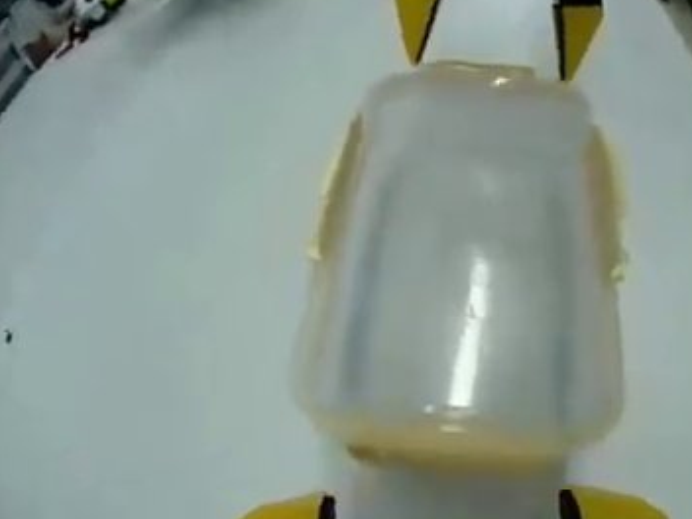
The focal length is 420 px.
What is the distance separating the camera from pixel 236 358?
0.720 ft

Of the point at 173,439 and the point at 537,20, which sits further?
the point at 537,20

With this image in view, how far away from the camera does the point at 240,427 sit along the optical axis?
200mm

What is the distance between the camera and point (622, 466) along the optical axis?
144 mm

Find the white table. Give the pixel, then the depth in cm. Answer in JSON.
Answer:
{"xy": [103, 321], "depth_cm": 25.9}

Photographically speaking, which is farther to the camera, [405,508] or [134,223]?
[134,223]

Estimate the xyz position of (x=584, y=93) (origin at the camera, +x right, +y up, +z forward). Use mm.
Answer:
(175, 136, 267)

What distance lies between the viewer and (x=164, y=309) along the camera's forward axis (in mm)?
249

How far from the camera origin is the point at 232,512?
179 millimetres

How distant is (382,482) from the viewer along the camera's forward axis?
0.17 m

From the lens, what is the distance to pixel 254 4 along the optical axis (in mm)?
466

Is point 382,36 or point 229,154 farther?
point 382,36

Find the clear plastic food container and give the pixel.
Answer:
(466, 282)

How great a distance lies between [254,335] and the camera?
22.4cm

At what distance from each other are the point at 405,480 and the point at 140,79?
1.658 feet

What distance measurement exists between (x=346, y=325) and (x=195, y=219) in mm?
141

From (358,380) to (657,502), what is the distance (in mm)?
161

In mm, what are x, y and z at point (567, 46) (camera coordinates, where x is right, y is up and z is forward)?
(101, 110, 167)

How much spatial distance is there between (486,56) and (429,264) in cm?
20.9
